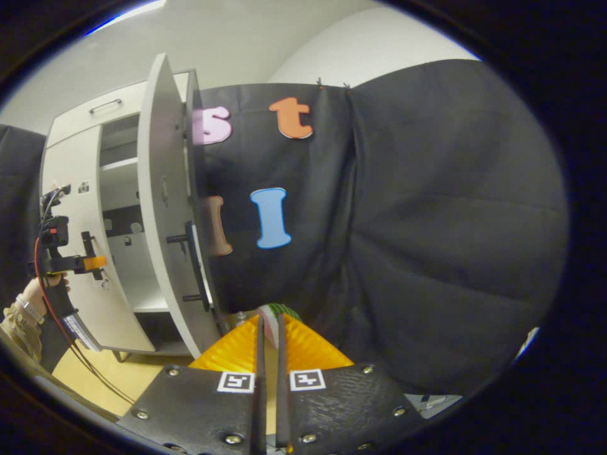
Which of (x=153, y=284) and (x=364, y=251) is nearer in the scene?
(x=153, y=284)

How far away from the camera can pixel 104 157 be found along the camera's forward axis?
41.8 centimetres

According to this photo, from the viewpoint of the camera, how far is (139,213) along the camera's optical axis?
1.517ft

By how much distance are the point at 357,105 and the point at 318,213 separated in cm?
49.5

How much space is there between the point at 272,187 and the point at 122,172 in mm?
462

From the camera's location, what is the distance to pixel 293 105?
61.6cm

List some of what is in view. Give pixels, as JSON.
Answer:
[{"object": "white double-door shoe cabinet", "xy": [71, 133]}]

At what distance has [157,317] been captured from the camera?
1.442 ft

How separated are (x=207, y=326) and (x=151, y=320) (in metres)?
0.335

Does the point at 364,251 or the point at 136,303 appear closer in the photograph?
the point at 136,303

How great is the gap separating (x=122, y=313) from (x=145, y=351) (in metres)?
0.151

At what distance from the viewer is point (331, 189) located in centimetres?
66.7

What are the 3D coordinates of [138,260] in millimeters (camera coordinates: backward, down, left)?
(-472, 118, 509)

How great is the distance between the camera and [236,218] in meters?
0.636

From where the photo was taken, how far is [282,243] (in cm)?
69.1

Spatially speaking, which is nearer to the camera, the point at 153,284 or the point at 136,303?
the point at 136,303

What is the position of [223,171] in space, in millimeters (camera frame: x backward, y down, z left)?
(-604, -212, 256)

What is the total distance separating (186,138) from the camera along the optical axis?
309 mm
